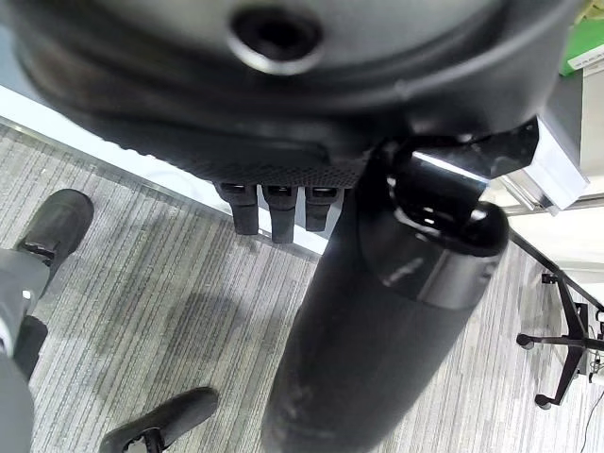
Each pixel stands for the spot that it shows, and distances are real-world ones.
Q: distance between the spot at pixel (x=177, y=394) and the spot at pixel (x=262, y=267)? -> Estimated: 11.0 inches.
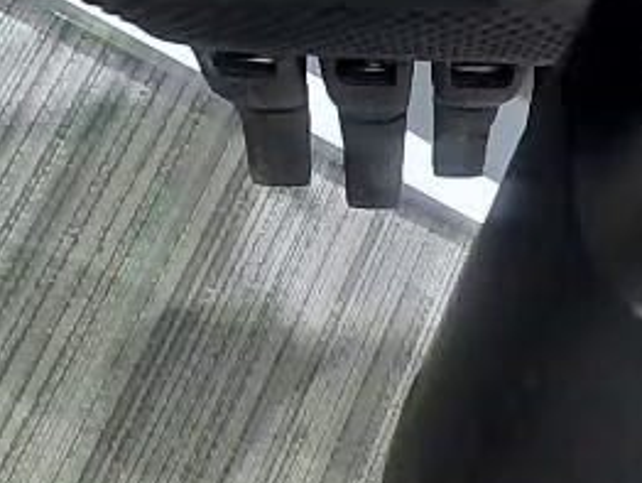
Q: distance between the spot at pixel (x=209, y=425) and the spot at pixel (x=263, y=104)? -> Estimated: 19.6 inches.
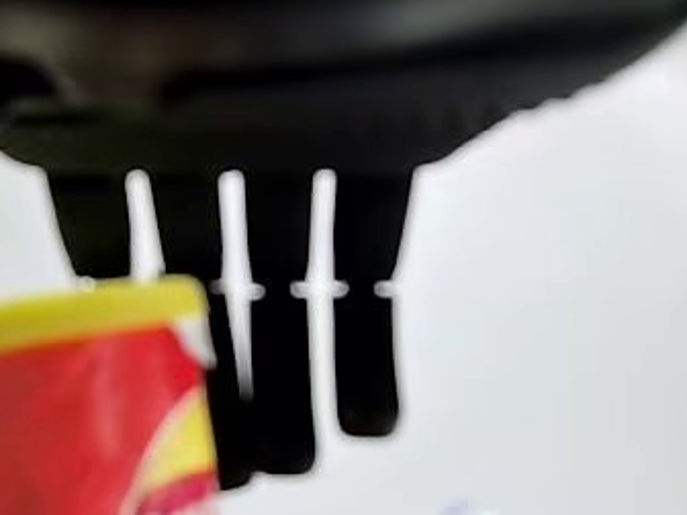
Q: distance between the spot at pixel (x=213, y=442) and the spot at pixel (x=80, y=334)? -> Estimated: 1.7 inches.
